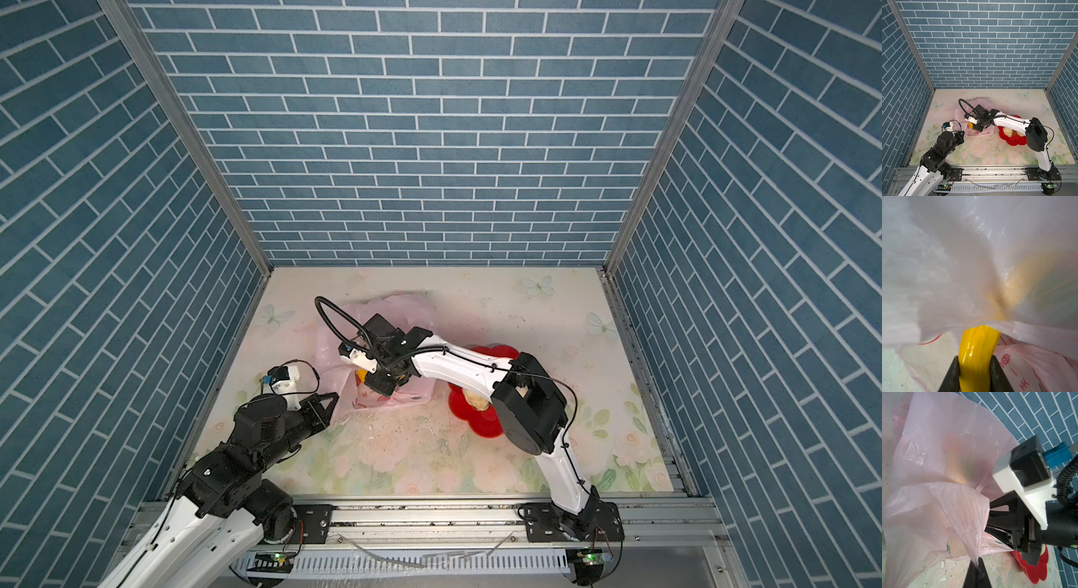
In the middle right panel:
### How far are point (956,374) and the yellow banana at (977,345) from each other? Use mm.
22

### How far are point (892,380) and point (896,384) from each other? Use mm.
9

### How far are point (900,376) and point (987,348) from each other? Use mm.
180

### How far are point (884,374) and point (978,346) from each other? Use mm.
197

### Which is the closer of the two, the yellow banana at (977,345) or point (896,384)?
yellow banana at (977,345)

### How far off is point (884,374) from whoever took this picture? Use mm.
165

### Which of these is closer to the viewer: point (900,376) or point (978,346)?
point (978,346)

